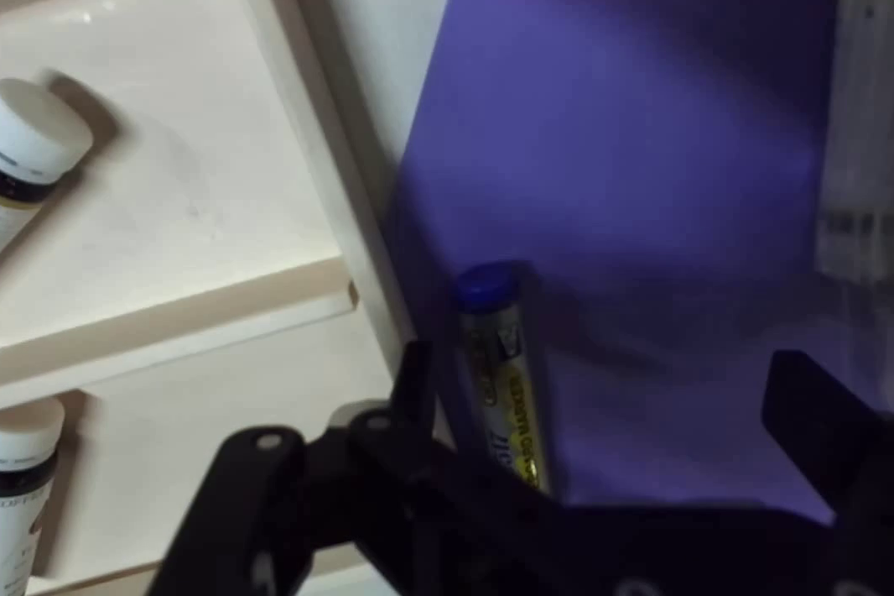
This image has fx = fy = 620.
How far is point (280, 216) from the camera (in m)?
0.170
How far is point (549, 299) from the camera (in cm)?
18.4
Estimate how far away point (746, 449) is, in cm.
21.1
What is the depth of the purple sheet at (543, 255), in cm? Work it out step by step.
Actual size ≈ 12.3 cm
Edge pixels: (392, 255), (811, 255)
Size in pixels = 811 - 392 = 419 px
Depth = focal length × actual size / size in pixels = 620 × 12.3 / 419 = 18.2 cm
